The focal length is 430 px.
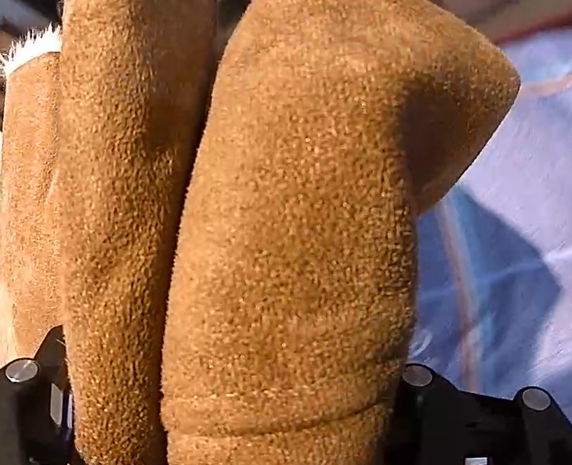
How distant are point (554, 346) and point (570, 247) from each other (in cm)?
7.9

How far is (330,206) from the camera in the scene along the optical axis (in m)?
0.064

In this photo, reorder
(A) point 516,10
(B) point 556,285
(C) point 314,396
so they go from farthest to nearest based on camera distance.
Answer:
(A) point 516,10 → (B) point 556,285 → (C) point 314,396

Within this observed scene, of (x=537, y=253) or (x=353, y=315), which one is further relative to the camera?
(x=537, y=253)

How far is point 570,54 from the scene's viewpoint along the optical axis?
1.056ft

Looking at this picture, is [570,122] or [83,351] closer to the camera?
[83,351]

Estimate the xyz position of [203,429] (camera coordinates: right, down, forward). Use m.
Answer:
(-0.012, 0.031, 0.062)

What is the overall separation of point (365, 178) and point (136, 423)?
0.185 feet

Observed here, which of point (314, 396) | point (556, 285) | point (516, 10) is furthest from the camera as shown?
point (516, 10)

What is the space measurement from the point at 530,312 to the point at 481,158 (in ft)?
0.465

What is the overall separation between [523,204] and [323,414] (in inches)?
13.21

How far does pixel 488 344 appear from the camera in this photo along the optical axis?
0.315 meters

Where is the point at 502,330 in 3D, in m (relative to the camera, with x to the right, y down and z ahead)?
(0.176, 0.083, 0.313)

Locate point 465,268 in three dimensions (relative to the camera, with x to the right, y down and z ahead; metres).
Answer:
(0.154, 0.033, 0.345)

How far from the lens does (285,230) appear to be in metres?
0.064

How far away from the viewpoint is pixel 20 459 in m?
0.053

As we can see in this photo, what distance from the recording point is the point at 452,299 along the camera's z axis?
343 mm

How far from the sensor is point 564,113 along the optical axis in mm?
319

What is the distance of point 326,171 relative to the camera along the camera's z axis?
0.064 metres

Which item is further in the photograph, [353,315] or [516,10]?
[516,10]

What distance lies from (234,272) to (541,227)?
33.7 centimetres

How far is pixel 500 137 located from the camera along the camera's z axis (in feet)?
1.152
